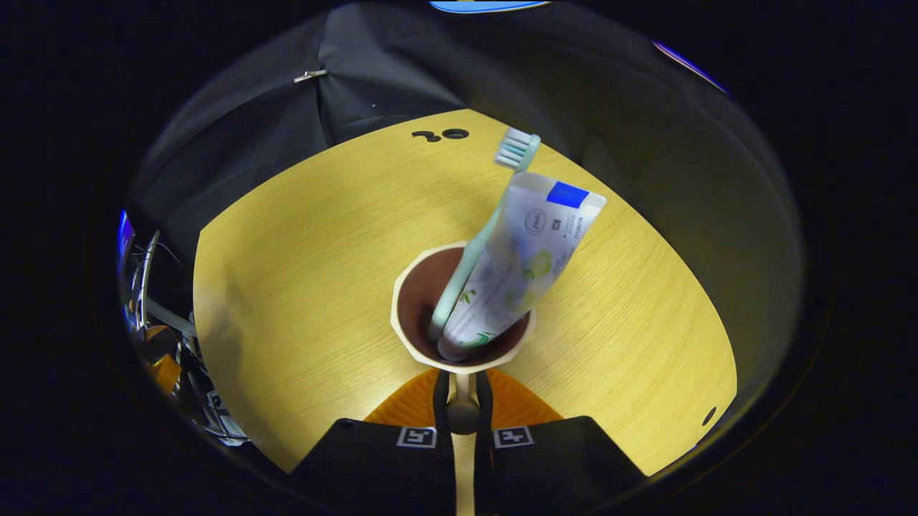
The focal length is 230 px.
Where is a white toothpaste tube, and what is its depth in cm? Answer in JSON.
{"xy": [549, 212], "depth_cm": 7.3}
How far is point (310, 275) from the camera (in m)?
0.25
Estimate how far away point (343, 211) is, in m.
0.31
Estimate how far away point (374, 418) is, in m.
0.07
